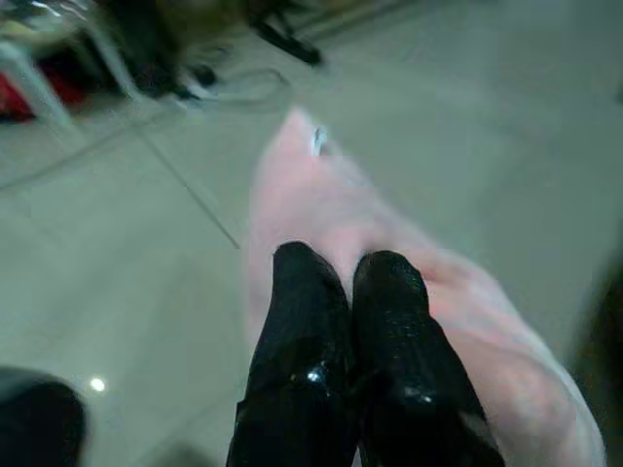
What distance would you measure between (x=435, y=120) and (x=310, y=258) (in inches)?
32.91

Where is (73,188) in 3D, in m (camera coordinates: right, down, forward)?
(-0.539, -0.091, 0.886)

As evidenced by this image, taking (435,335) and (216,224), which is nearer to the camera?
(435,335)

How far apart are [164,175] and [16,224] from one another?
0.32m

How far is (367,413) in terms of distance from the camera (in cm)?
6.1

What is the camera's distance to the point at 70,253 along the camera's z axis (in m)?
0.76

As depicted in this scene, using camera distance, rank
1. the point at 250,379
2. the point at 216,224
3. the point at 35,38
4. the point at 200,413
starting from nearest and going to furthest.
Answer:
the point at 250,379, the point at 200,413, the point at 216,224, the point at 35,38

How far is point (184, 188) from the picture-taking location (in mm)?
823

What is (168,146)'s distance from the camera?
0.94 m

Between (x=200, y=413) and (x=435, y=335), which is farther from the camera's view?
(x=200, y=413)

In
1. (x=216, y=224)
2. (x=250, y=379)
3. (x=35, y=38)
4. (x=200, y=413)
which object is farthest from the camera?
(x=35, y=38)

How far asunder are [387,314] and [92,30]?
4.102ft

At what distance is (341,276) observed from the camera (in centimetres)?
9.1

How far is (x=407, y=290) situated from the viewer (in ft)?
0.23

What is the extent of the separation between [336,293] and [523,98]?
0.94 m

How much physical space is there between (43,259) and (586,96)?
44.70 inches

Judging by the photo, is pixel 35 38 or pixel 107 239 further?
pixel 35 38

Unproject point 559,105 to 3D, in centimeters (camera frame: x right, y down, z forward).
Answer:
(50.7, -25.4, 81.6)

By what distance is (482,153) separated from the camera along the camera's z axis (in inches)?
30.15

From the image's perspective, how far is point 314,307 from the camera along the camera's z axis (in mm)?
65

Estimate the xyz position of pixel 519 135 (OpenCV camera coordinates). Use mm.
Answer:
(407, -184, 782)

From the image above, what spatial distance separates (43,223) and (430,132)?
825 millimetres

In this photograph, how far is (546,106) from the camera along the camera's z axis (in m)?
0.82
